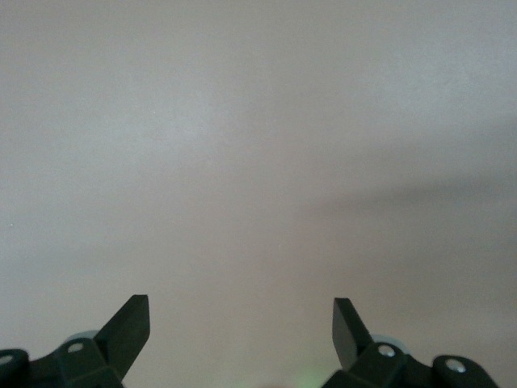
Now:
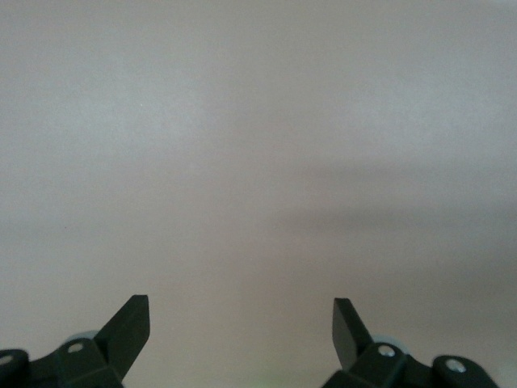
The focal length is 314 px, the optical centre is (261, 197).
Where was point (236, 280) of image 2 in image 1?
[267, 268]
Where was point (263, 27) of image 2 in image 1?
[258, 15]
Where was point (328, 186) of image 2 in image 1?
[347, 163]
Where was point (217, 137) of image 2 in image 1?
[229, 130]
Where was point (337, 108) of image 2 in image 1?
[344, 82]
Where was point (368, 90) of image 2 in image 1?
[375, 57]
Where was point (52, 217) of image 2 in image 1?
[91, 228]
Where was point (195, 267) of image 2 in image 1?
[226, 260]
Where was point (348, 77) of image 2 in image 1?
[351, 48]
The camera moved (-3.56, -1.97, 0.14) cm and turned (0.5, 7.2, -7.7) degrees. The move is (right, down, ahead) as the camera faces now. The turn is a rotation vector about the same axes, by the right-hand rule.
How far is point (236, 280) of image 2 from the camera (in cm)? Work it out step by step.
In image 1: (267, 268)
Lens distortion: small
Without the rotation = (267, 268) rotated by (-0.5, -7.2, 7.7) degrees = (218, 269)
Parallax in x = 218 − 236 = -18 px
Pixels from centre = 218 − 261 = -43 px
Depth = (focal length × move right − pixels from centre × move ahead) / parallax = (314 × (-3.56) − (-43) × 0.14) / (-18) = (-1117.84 − (-6.02)) / (-18) = -1111.82 / (-18) = 61.8 cm
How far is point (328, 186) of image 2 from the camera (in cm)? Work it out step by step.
In image 1: (347, 163)
Lens distortion: small
Without the rotation = (347, 163) rotated by (-0.5, -7.2, 7.7) degrees = (309, 176)
Parallax in x = 309 − 328 = -19 px
Pixels from centre = 309 − 261 = 48 px
Depth = (focal length × move right − pixels from centre × move ahead) / parallax = (314 × (-3.56) − 48 × 0.14) / (-19) = (-1117.84 − 6.72) / (-19) = -1124.56 / (-19) = 59.2 cm
